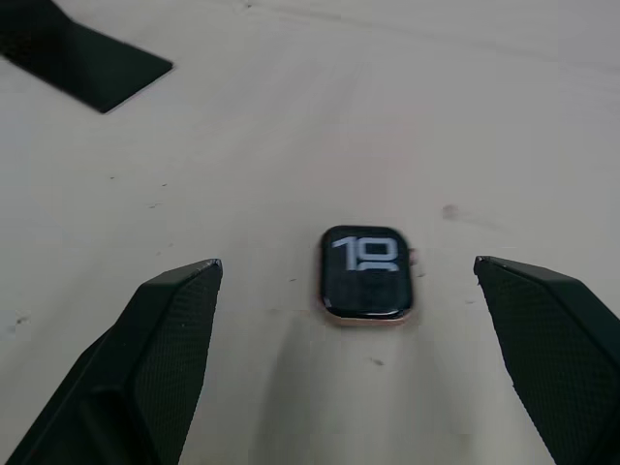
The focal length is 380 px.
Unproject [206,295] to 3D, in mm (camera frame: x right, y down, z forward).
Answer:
(-25, 16, 91)

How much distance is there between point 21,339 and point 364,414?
12.1cm

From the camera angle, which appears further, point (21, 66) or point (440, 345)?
point (21, 66)

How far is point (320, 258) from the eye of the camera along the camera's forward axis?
15.4 cm

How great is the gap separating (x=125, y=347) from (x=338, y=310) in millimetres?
85

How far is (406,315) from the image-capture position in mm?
135

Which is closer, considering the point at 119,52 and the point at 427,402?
the point at 427,402

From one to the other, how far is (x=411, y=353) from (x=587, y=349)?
74 millimetres

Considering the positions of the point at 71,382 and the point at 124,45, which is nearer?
the point at 71,382

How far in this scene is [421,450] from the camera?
0.112 meters

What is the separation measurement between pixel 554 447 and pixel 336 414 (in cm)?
6.4

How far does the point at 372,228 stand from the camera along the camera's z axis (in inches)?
6.11

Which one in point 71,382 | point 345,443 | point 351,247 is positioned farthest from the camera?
point 351,247

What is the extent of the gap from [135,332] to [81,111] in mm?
200

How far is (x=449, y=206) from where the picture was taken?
17.2 cm

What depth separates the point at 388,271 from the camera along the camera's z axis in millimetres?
142

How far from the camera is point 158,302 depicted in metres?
0.070

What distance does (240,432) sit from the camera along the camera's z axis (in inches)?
4.44

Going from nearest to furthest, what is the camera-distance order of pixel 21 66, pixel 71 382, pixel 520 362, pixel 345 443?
1. pixel 71 382
2. pixel 520 362
3. pixel 345 443
4. pixel 21 66

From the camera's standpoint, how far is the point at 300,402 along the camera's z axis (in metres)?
0.121

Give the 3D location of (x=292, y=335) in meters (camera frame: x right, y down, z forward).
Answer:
(-0.006, 0.038, 0.135)

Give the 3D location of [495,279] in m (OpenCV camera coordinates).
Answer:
(0.047, 0.013, 0.094)

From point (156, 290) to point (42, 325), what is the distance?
0.094 m
